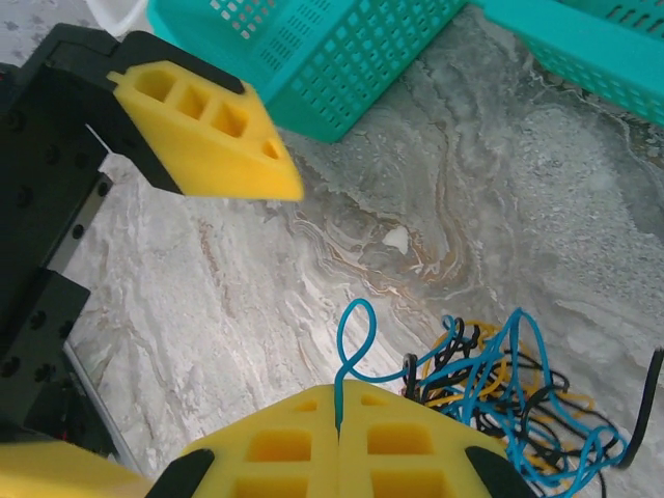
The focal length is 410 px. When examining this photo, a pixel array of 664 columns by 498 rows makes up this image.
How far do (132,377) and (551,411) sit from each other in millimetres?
377

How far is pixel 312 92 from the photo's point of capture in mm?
276

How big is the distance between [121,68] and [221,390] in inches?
11.03

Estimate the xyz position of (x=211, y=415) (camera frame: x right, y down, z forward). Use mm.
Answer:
(-102, 139, 338)

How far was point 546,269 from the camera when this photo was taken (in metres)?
0.233

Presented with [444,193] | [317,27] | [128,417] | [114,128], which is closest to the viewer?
[114,128]

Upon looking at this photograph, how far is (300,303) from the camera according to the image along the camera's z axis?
32.1 cm

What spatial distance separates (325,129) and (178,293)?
221 millimetres

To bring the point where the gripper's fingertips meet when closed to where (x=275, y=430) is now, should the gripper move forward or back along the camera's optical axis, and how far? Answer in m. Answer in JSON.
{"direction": "back", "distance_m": 0.022}

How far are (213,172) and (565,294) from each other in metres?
0.197

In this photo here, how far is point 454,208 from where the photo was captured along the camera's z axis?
27.4 centimetres

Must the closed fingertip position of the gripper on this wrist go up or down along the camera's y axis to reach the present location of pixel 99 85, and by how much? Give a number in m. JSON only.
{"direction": "up", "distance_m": 0.084}

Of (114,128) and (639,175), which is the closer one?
(114,128)

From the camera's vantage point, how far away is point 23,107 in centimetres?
11.4

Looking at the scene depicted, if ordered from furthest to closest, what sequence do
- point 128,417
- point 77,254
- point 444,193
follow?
point 77,254, point 128,417, point 444,193

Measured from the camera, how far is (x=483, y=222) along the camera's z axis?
0.260 metres

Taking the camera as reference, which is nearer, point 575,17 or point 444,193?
point 575,17

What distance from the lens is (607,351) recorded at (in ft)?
0.676

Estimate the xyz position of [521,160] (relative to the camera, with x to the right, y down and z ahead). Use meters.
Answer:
(0.120, -0.057, 0.258)

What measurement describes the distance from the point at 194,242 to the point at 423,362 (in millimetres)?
269

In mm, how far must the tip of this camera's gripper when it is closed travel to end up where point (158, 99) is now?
108

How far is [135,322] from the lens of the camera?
432mm

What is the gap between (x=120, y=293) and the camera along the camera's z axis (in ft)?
1.517

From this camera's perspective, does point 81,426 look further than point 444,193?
Yes

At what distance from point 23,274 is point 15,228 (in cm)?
1.7

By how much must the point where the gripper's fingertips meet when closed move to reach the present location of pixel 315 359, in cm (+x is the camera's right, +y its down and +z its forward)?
(-1.4, 4.6, 20.5)

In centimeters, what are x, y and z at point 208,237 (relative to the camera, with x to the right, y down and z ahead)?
(-12.6, -1.2, 40.7)
